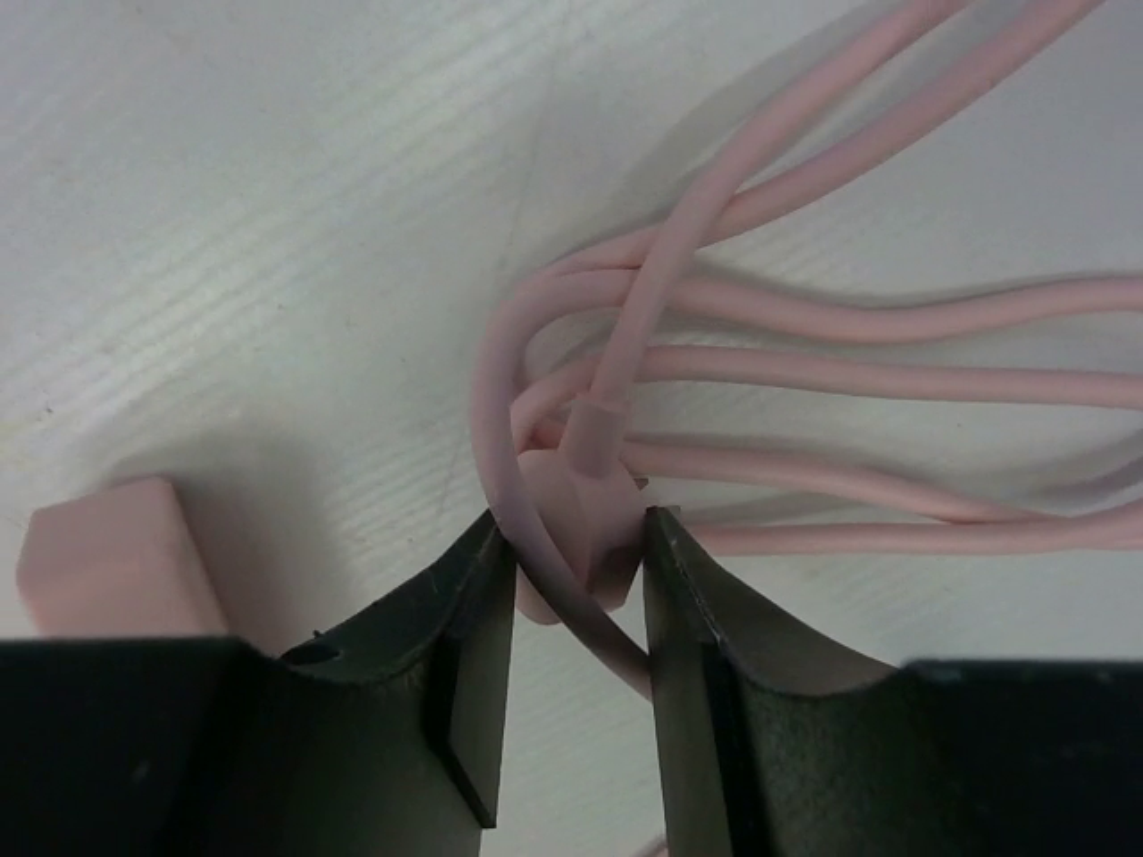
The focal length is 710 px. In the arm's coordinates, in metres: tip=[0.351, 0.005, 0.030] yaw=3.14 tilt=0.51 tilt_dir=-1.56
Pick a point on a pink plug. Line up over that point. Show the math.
Pink plug: at (575, 509)
Where the gripper would land: (580, 480)
Error right in the picture ≈ 0.000 m
Error up in the picture ≈ 0.006 m, after correcting for the viewing angle (in raw pixels, the point is below the landing spot)
Picture right, in the arm's axes = (cos(yaw), sin(yaw)) = (cos(3.14), sin(3.14)) = (-1.000, 0.002)
Picture up, in the arm's axes = (-sin(yaw), cos(yaw)) = (-0.002, -1.000)
Move = error right · picture right + error up · picture up = 0.000 · (-1.000, 0.002) + 0.006 · (-0.002, -1.000) = (0.000, -0.006) m
New position = tip + move = (0.351, 0.005) + (0.000, -0.006) = (0.351, -0.001) m
Distance to move = √(0.000² + (-0.006)²) = 0.006 m
Lined up before moving (within 0.02 m)? 0.006 < 0.02, so yes
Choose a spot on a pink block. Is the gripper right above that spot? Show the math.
Pink block: at (99, 554)
Where the gripper would land: (580, 480)
Error right in the picture ≈ -0.101 m
Error up in the picture ≈ -0.005 m
Picture right, in the arm's axes = (cos(yaw), sin(yaw)) = (cos(3.14), sin(3.14)) = (-1.000, 0.002)
Picture up, in the arm's axes = (-sin(yaw), cos(yaw)) = (-0.002, -1.000)
Move = error right · picture right + error up · picture up = -0.101 · (-1.000, 0.002) + (-0.005) · (-0.002, -1.000) = (0.101, 0.005) m
New position = tip + move = (0.351, 0.005) + (0.101, 0.005) = (0.452, 0.010) m
Distance to move = √(0.101² + 0.005²) = 0.101 m
Lined up (within 0.02 m)? 0.101 ≥ 0.02, so no
